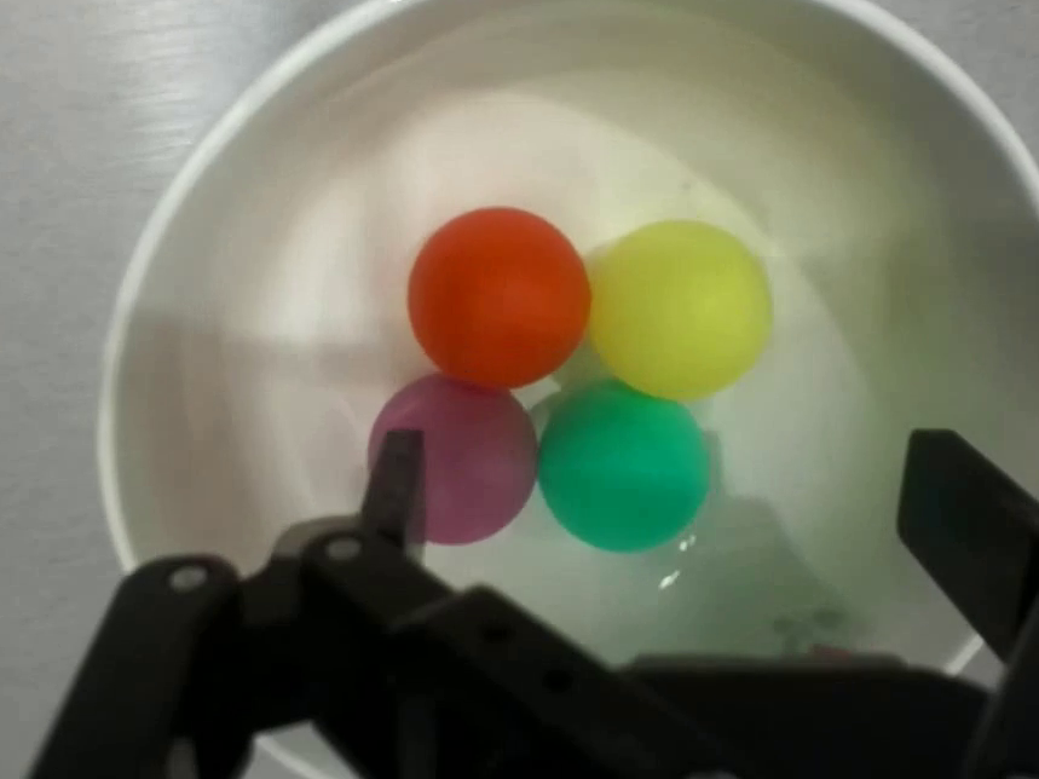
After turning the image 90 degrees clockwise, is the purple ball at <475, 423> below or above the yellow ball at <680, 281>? Above
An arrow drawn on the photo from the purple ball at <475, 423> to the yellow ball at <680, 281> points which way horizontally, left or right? Right
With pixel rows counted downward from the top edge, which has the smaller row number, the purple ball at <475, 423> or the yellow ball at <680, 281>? The yellow ball
